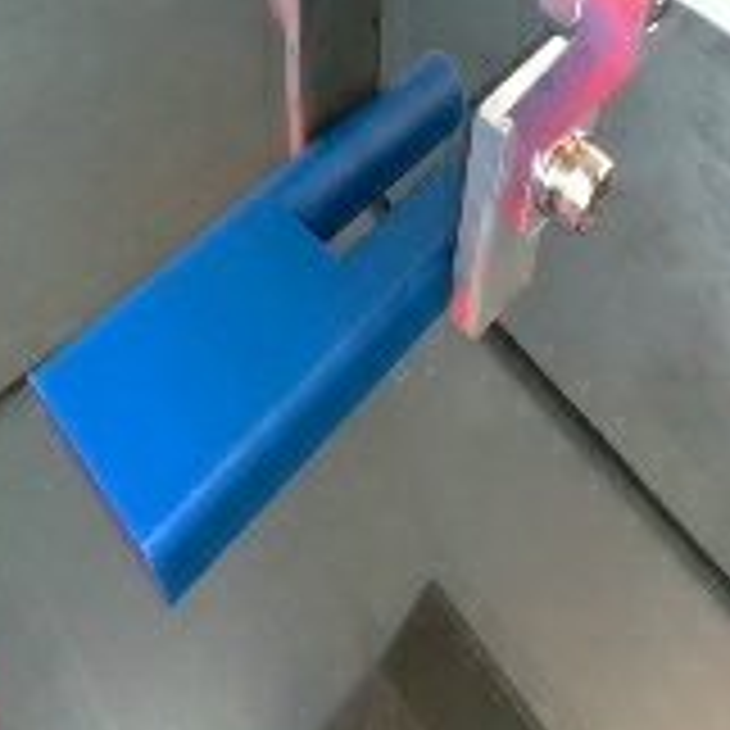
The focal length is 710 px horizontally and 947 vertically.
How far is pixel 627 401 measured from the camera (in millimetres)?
366

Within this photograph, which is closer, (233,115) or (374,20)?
(374,20)

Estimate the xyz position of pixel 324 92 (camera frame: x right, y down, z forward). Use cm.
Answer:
(-0.8, -4.2, 14.4)

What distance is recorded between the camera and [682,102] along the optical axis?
35.5cm

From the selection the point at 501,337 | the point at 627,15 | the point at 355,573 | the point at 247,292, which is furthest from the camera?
the point at 501,337

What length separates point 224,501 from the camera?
11.0cm

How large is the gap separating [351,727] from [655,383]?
19.6 cm

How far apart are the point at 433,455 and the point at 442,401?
0.026 m

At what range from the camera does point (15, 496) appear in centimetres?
34.9

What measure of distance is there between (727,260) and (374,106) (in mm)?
262

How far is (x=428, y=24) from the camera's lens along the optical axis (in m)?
0.421

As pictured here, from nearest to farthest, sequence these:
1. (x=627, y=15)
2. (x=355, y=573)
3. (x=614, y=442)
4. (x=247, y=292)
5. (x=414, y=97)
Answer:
1. (x=627, y=15)
2. (x=247, y=292)
3. (x=414, y=97)
4. (x=355, y=573)
5. (x=614, y=442)

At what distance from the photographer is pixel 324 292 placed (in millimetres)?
126

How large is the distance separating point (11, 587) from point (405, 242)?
0.279 m

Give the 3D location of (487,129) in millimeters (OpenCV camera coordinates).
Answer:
(19, -27, 108)

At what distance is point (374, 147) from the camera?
14.9 centimetres

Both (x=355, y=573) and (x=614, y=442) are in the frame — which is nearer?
(x=355, y=573)

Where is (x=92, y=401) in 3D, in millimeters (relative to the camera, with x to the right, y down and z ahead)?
(-43, 4, 112)

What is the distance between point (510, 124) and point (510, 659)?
0.263 metres

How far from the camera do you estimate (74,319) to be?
0.381 m

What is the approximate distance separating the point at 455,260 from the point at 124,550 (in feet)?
0.863

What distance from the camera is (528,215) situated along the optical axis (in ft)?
0.380

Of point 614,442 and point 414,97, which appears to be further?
point 614,442
